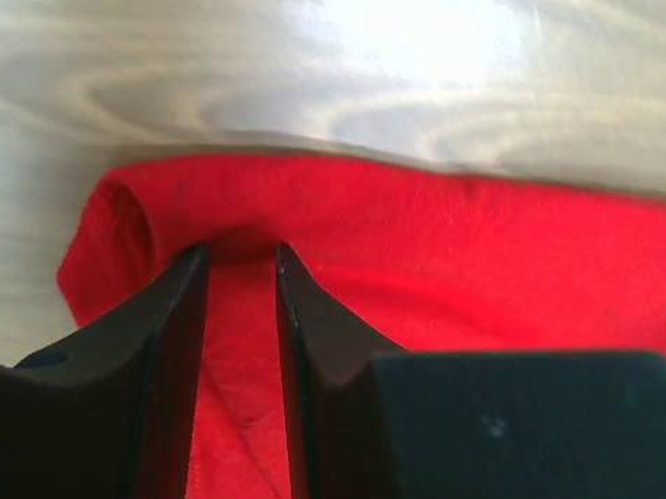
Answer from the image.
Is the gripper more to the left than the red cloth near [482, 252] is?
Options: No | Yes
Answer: Yes
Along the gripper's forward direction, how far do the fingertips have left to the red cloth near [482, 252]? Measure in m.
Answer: 0.011 m
